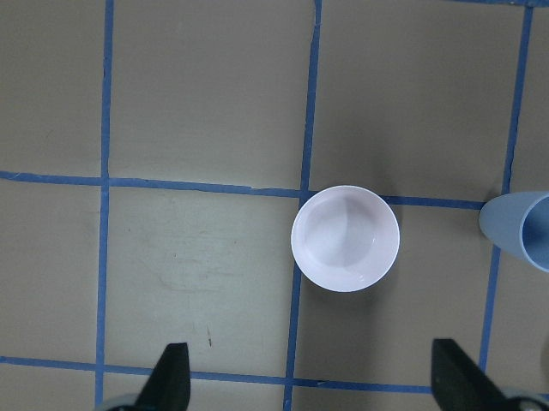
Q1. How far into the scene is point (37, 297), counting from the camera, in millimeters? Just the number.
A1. 497

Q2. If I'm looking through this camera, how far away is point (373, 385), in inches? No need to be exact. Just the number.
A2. 20

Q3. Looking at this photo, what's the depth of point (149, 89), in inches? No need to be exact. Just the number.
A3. 18

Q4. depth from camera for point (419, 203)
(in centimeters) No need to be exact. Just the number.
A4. 48

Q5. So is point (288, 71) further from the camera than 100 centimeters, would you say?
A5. No

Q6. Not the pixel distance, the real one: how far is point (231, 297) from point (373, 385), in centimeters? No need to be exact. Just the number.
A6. 21

